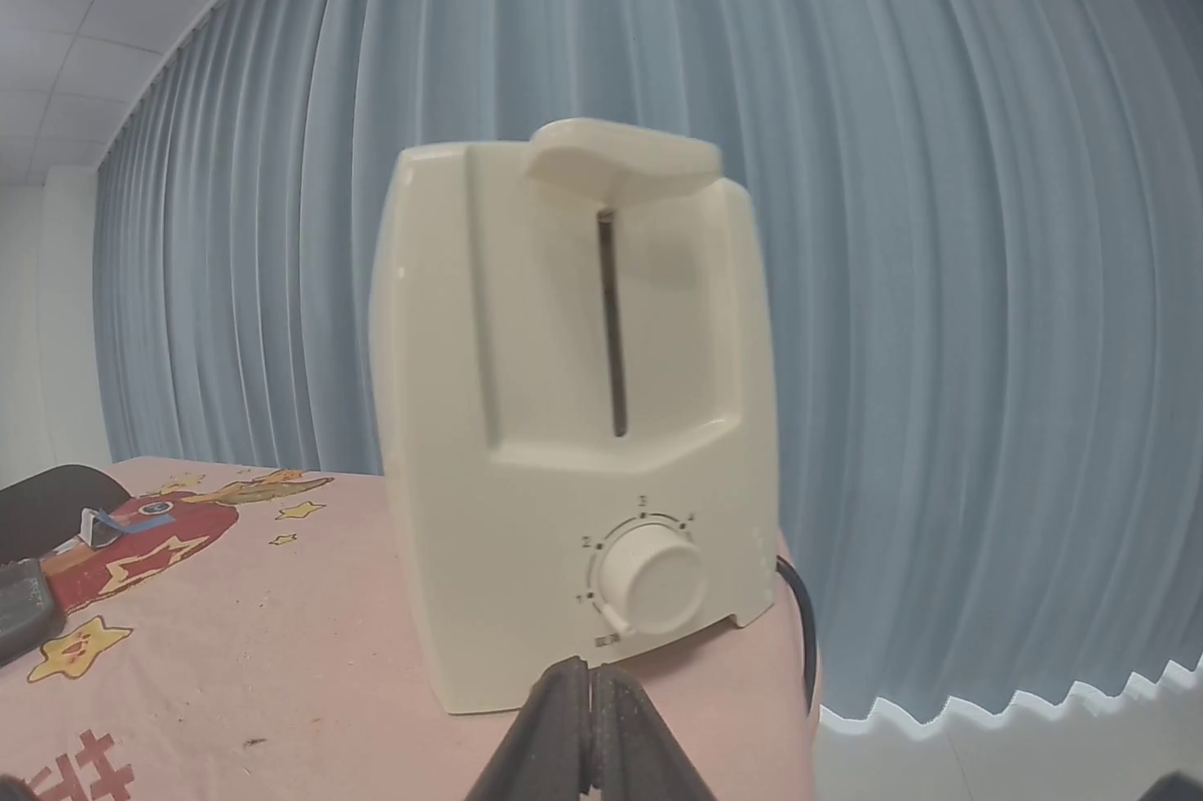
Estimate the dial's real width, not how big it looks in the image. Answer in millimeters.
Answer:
31 mm
